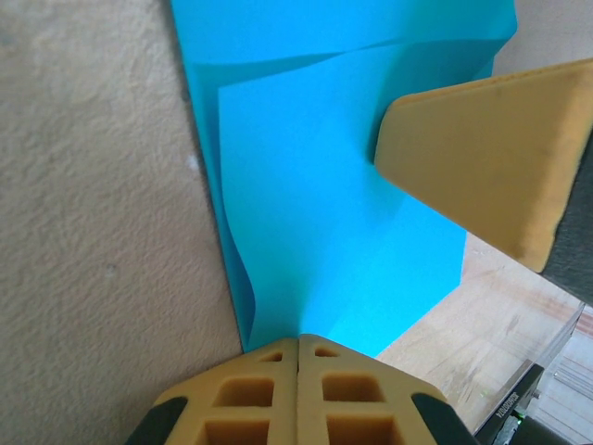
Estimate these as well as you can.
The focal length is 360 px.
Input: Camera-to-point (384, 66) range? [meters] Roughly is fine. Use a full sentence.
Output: Relative to the camera, point (384, 66) sits at a depth of 0.08m.
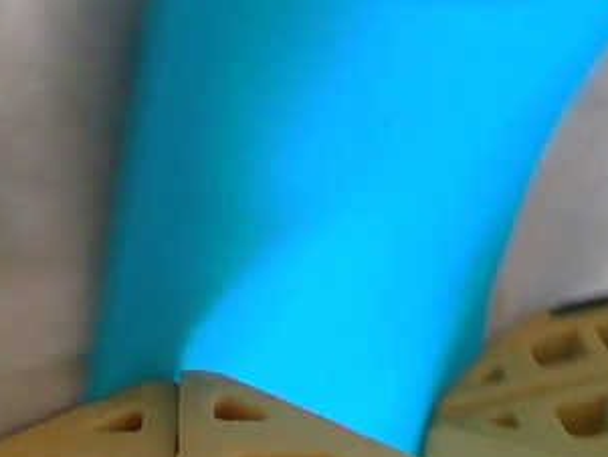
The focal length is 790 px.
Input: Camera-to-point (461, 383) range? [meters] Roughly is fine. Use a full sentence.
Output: Relative to the camera, point (461, 383) sits at a depth of 0.17m.
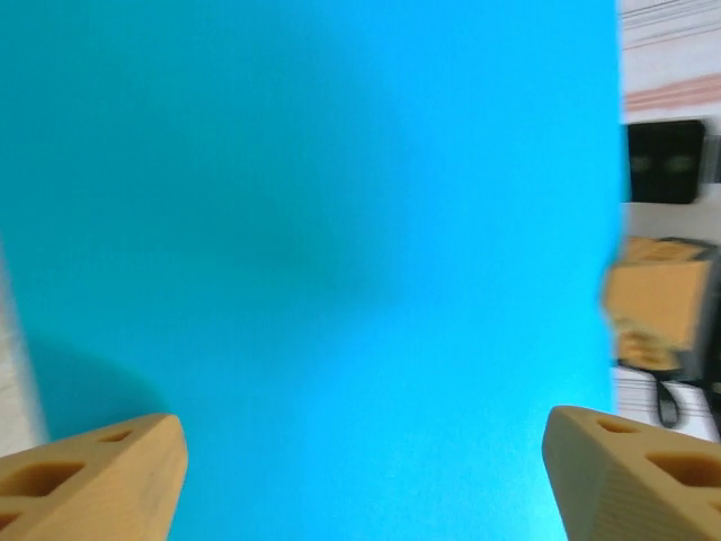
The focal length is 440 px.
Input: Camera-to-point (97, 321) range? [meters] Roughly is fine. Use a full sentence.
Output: Relative to the camera, point (97, 321) sits at a depth of 0.09m.
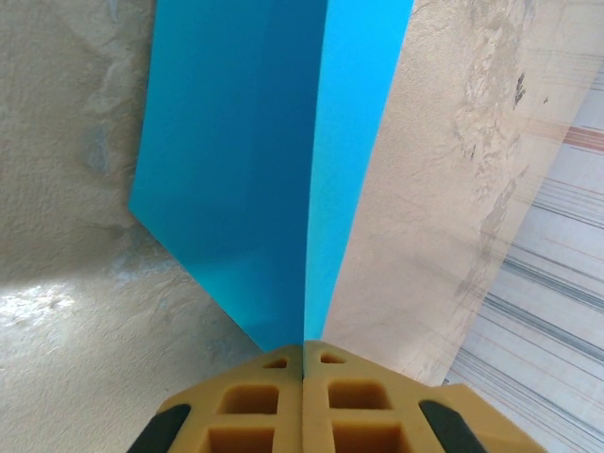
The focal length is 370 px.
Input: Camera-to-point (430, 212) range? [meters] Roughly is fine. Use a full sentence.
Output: Relative to the camera, point (430, 212) sits at a depth of 0.25m.
